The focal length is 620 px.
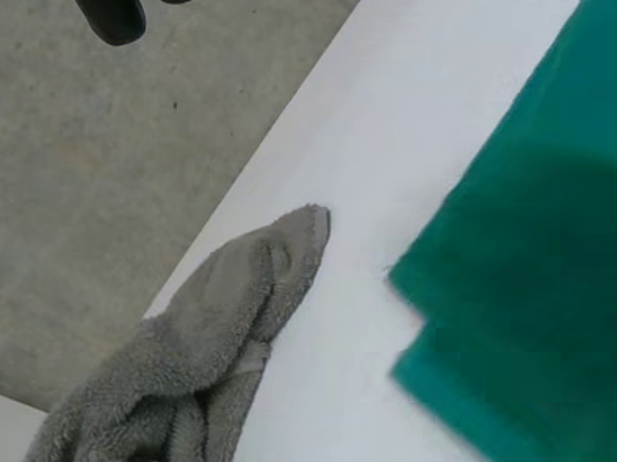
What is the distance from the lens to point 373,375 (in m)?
0.28

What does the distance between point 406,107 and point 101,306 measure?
44.8cm

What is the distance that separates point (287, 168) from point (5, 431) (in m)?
0.38

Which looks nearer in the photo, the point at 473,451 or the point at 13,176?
the point at 473,451

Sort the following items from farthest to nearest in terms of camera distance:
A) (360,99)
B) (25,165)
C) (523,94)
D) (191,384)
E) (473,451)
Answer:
(25,165) → (360,99) → (191,384) → (523,94) → (473,451)

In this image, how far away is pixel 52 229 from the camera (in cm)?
66.5

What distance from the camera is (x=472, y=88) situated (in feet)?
1.13

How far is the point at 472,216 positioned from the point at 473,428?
0.10 m

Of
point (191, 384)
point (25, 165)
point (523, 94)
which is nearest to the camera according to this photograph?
point (523, 94)

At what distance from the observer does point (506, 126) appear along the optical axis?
11.49 inches

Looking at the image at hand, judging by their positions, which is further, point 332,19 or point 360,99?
point 332,19

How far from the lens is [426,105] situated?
38.1cm

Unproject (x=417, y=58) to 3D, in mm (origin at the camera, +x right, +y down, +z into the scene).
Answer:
(79, -125, 434)

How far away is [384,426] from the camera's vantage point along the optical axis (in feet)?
0.85

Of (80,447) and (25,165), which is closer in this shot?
(80,447)

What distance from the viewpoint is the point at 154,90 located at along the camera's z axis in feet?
2.13

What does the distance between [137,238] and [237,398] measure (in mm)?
368

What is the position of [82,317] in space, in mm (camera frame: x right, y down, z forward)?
(-245, 92, 701)

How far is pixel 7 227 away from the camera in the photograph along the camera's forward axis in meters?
0.65

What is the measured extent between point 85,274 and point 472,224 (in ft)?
1.71

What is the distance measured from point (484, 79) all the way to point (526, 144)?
0.265 ft

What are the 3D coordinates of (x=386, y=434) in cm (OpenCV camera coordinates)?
(3.2, 8.3, 25.7)

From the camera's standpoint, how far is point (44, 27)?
0.61 meters
